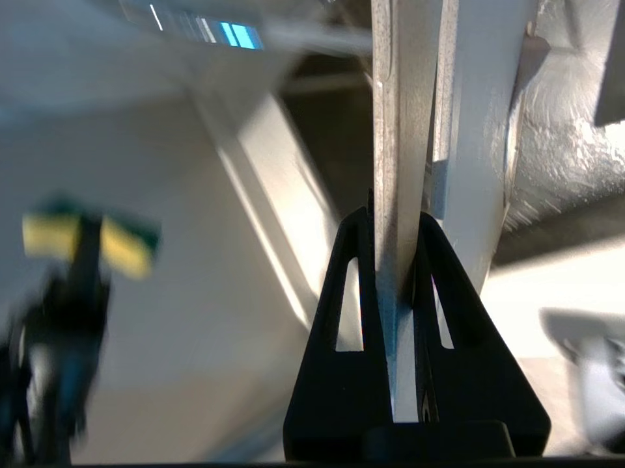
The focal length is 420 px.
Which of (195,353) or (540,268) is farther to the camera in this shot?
(195,353)

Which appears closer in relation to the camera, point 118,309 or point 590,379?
point 118,309

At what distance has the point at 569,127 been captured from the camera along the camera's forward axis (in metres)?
0.530

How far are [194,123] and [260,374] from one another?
51.7cm

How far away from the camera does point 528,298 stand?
0.482 metres

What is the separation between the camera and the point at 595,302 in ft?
1.378

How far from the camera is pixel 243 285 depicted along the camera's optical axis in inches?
32.86

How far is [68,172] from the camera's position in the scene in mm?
728

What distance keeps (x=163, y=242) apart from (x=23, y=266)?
20.9cm

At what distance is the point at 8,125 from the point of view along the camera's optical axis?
2.245ft

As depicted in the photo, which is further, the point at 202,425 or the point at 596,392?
the point at 596,392

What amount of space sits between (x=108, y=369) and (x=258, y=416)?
0.272 m

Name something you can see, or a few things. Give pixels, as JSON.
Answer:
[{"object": "board", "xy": [401, 130]}]

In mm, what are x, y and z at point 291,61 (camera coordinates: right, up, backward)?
(-33, 283, -691)

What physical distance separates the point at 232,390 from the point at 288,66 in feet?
1.880

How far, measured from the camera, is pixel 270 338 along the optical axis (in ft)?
2.729

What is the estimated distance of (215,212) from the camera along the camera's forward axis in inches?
33.50

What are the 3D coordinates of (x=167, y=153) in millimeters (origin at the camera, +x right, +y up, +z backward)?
(-277, 156, -832)
